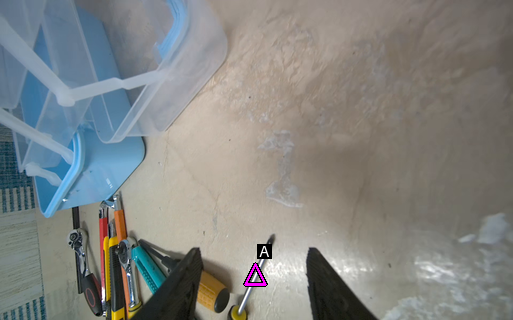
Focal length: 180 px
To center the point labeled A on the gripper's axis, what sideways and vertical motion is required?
0.3 cm right, 7.0 cm down
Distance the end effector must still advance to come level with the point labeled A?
3.7 cm
